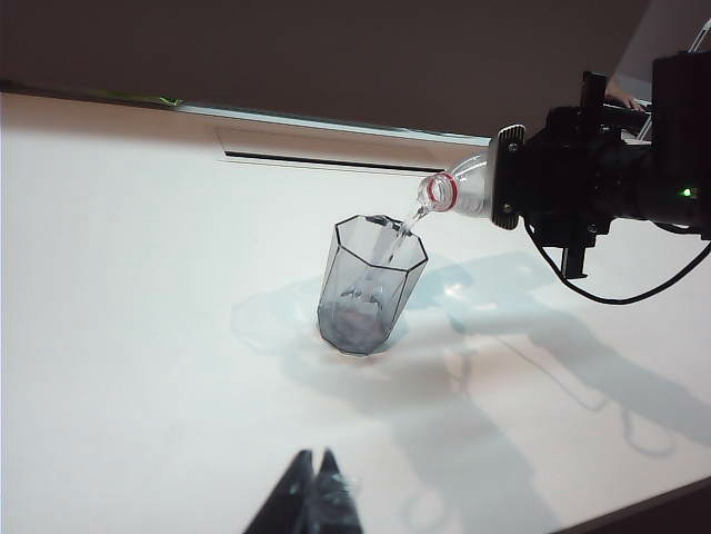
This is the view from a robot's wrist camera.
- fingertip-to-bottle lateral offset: right: 87 mm
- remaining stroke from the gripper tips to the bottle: 344 mm
